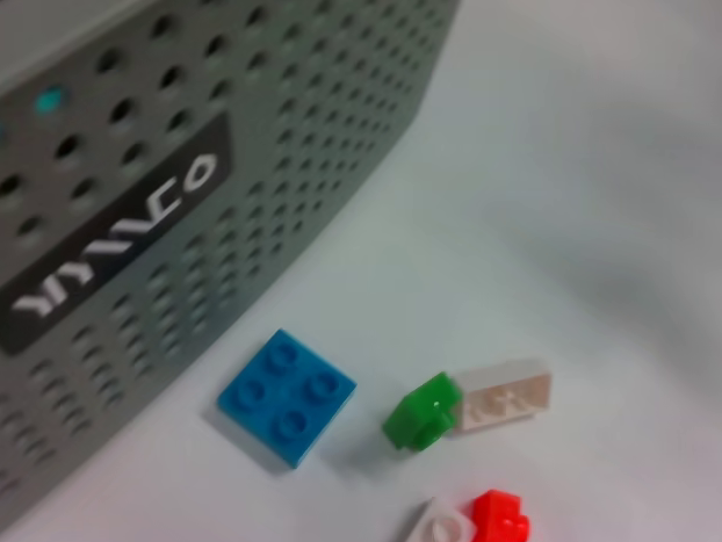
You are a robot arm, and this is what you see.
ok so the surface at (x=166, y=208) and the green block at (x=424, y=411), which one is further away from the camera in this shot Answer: The green block at (x=424, y=411).
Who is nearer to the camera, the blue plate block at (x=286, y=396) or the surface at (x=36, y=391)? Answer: The surface at (x=36, y=391).
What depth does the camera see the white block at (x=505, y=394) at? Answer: ~9.0 inches.
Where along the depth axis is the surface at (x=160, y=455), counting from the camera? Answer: ~8.3 inches.
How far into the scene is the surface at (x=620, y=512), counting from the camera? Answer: ~8.9 inches.
